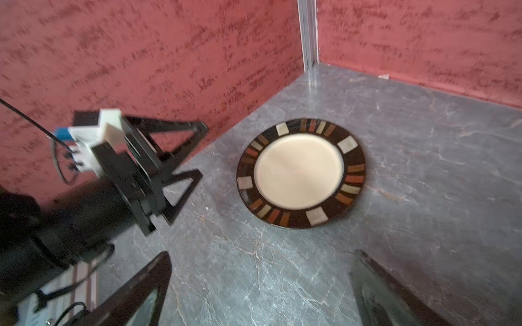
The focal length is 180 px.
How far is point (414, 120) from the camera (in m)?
0.34
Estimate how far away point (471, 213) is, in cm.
23.3
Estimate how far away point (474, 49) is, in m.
0.32
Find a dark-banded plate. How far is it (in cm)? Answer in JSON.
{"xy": [292, 214], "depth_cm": 28.2}
